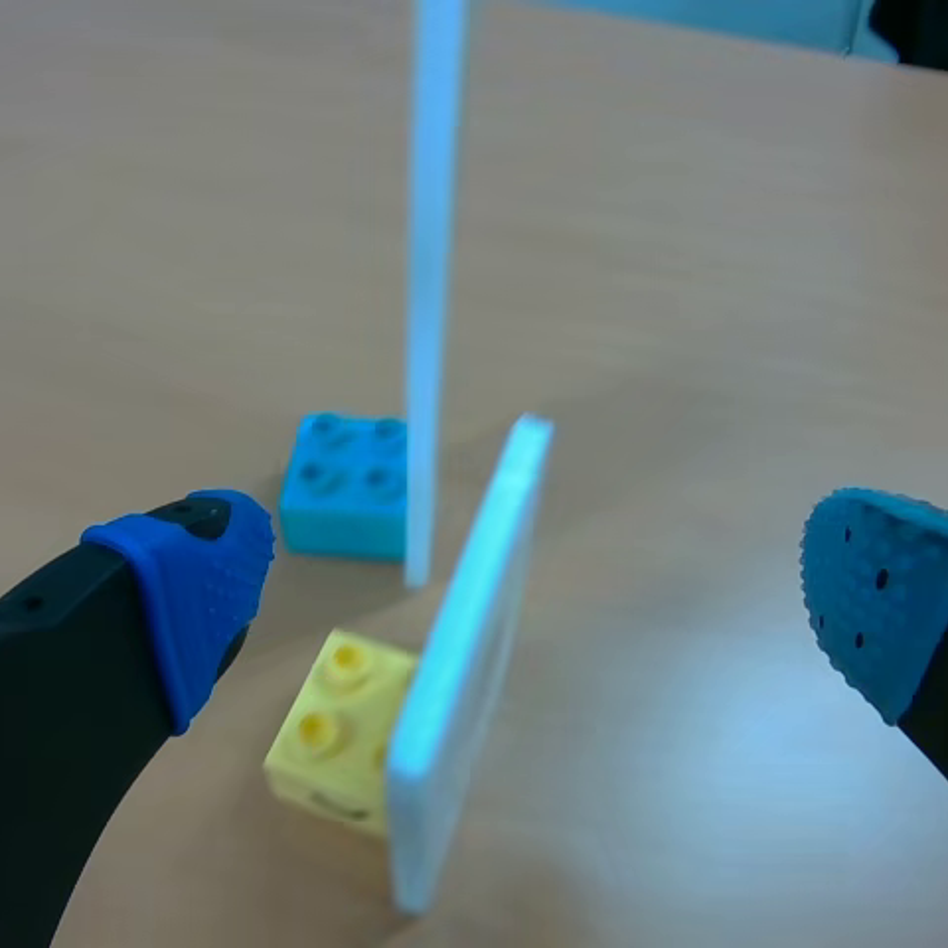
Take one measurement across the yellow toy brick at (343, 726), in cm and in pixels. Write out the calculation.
Actual size ~ 3.5 cm
Edge pixels: (319, 813), (369, 639)
Apparent size = sqrt((369 - 319)**2 + (813 - 639)**2) = 181 px
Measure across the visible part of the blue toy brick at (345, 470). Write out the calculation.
Actual size ~ 3.3 cm
Edge pixels: (339, 556), (349, 416)
Apparent size = sqrt((349 - 339)**2 + (556 - 416)**2) = 140 px
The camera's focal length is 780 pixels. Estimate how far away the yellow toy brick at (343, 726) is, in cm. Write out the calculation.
Depth = focal length * actual size / apparent size = 780 * 3.5 / 181 = 15.1 cm
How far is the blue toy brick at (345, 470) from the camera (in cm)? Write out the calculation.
Depth = focal length * actual size / apparent size = 780 * 3.3 / 140 = 18.4 cm
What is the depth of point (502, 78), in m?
0.371
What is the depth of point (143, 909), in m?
0.139
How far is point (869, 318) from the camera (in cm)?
27.7
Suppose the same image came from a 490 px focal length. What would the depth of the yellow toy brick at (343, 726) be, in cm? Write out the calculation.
Depth = focal length * actual size / apparent size = 490 * 3.5 / 181 = 9.5 cm
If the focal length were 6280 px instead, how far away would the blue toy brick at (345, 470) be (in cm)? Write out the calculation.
Depth = focal length * actual size / apparent size = 6280 * 3.3 / 140 = 148.0 cm
